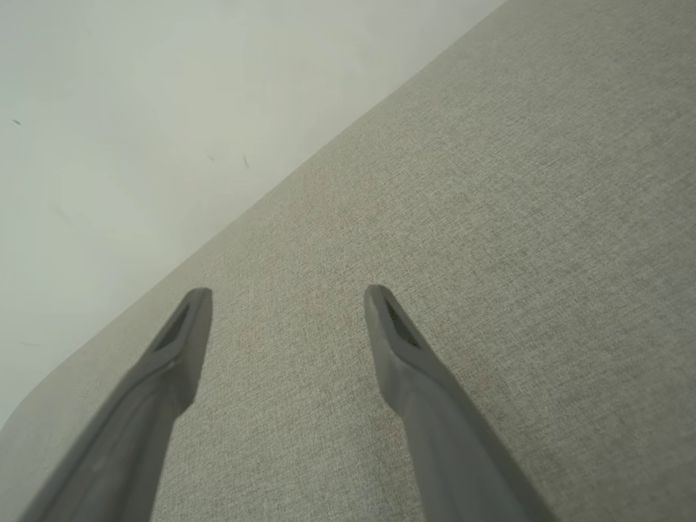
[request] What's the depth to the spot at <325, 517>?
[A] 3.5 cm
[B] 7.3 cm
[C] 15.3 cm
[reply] [C] 15.3 cm
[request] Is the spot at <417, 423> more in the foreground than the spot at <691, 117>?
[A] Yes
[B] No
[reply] [A] Yes
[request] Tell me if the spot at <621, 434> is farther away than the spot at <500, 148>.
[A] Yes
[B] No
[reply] [B] No
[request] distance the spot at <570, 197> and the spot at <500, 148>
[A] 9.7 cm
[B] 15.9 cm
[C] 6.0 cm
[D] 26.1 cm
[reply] [C] 6.0 cm
